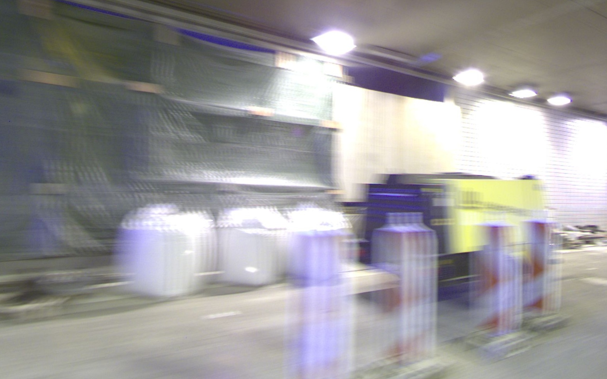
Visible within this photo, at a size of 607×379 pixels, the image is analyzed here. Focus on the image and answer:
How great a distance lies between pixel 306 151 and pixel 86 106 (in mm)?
4228

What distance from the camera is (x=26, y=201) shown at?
208 inches

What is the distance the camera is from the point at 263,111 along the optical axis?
7469 mm

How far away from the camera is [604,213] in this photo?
49.6 ft

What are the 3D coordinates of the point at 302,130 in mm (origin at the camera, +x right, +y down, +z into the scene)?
(-32, -1203, 8062)

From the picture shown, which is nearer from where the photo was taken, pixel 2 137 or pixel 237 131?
pixel 2 137

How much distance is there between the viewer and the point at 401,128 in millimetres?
9502

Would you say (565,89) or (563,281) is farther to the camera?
(565,89)

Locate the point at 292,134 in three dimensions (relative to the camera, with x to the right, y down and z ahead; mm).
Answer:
(-239, -1096, 7942)

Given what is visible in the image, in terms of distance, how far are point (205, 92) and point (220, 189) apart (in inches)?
68.8

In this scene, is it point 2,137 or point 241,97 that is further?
point 241,97

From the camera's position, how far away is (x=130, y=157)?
6.17 meters

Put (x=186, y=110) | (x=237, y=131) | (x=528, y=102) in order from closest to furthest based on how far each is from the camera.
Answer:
(x=186, y=110) → (x=237, y=131) → (x=528, y=102)

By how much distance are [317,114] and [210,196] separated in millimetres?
2914

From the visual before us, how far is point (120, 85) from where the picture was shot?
6.03 meters

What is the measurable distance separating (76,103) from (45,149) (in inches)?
31.7

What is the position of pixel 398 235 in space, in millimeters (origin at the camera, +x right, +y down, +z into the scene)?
(758, 353, 3104)

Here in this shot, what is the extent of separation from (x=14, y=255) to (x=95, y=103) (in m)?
2.46

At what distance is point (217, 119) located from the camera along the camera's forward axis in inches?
276

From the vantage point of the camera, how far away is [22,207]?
17.3 ft

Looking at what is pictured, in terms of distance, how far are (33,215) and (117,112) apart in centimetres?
194

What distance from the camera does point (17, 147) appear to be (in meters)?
5.28

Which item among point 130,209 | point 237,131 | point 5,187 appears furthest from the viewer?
point 237,131
